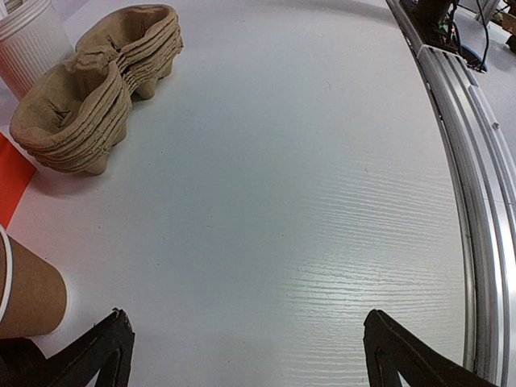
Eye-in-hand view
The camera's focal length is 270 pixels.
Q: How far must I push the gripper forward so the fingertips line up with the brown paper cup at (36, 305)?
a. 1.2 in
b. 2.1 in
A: a.
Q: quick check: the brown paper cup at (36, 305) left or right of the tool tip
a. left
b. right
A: a.
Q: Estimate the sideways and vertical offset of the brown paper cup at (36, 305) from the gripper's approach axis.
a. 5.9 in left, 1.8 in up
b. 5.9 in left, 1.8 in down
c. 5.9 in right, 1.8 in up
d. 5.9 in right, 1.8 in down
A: b.
